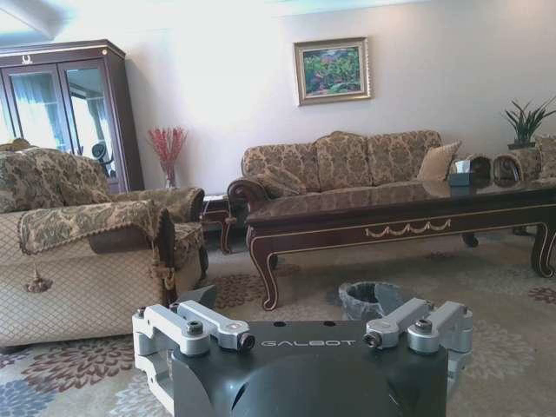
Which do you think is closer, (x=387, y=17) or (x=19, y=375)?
(x=19, y=375)

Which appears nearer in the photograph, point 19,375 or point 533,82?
point 19,375

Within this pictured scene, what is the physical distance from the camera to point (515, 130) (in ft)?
12.330

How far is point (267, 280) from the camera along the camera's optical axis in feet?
5.938

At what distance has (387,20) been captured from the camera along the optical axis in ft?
11.798

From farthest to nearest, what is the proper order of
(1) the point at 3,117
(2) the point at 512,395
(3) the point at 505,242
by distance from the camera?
1. (1) the point at 3,117
2. (3) the point at 505,242
3. (2) the point at 512,395

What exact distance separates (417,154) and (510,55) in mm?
1583

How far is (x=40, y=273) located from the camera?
1495 mm

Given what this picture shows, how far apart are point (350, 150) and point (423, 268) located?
1.628 metres

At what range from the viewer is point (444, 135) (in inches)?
148.11

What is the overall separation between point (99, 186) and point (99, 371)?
1.228m

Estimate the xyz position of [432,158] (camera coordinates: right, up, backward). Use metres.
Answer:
(1.447, 0.518, -3.237)

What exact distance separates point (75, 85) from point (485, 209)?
3.574 meters

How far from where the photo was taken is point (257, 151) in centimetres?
347.6

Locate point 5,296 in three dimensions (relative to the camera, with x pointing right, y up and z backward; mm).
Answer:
(-1239, -378, -1533)

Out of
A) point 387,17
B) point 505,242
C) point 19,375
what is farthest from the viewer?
point 387,17

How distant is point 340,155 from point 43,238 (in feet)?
8.932

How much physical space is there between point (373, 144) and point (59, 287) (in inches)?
116.30

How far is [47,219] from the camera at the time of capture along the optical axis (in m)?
1.412

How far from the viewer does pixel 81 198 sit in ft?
6.117

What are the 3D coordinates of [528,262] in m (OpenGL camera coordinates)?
(1.542, -0.308, -2.103)

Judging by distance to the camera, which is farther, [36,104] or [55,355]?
[36,104]

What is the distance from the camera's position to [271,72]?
3637 millimetres
